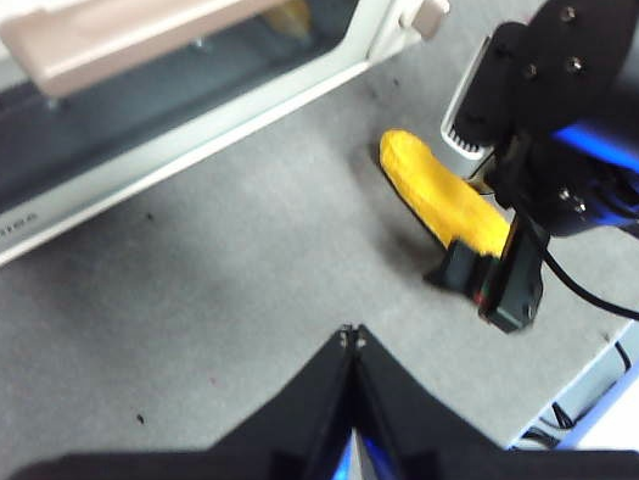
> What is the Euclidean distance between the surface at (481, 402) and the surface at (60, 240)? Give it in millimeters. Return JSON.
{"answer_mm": 285}
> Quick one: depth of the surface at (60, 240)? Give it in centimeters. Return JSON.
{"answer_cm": 34.5}
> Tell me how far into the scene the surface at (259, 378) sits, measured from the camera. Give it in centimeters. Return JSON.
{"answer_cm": 34.0}
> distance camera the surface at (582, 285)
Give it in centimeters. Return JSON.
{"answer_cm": 40.9}
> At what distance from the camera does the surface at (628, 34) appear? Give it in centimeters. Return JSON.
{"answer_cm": 18.3}
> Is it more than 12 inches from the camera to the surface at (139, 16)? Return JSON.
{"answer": false}
